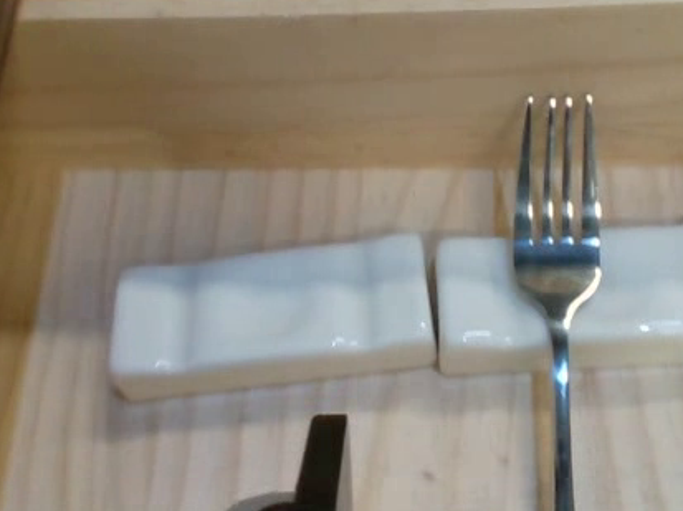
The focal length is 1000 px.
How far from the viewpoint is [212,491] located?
1.053 ft

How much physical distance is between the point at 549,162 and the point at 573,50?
36 mm

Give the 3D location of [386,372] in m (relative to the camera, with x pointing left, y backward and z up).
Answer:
(-0.015, -0.327, -0.039)

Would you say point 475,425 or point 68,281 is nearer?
point 475,425

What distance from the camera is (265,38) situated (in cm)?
29.1

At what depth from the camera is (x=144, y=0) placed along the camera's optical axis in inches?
11.33

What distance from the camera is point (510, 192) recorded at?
13.64 inches

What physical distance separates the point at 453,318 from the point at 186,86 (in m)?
0.111

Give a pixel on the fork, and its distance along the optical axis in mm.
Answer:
[558,248], 305 mm

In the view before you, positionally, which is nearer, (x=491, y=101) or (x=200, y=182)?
(x=491, y=101)

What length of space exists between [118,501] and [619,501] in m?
0.157

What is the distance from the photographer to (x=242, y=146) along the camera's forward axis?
0.350 metres

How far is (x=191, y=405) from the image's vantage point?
0.332m

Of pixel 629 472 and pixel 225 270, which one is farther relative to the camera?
pixel 225 270

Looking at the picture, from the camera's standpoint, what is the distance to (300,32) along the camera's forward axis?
0.942 feet

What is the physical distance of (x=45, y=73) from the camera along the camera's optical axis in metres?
0.315

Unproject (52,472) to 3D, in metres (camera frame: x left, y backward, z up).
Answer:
(0.094, -0.331, -0.071)

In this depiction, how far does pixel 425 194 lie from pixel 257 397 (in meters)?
0.092
